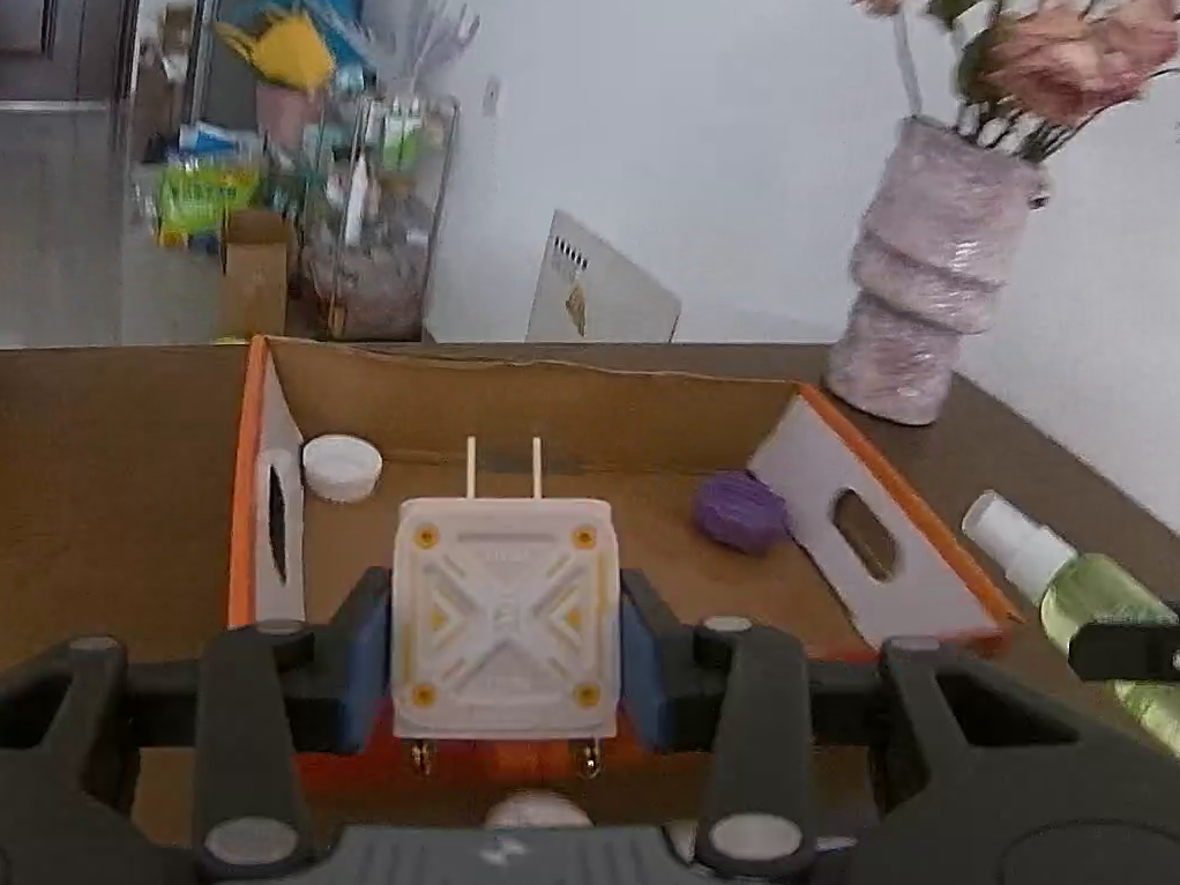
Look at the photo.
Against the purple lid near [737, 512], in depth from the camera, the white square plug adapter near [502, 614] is closer.
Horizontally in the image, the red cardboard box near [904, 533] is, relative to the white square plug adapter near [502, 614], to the right.
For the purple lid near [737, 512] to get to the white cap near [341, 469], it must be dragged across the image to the left.
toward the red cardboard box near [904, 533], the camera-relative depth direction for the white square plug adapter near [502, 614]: farther
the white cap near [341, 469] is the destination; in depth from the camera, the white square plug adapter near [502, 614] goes farther
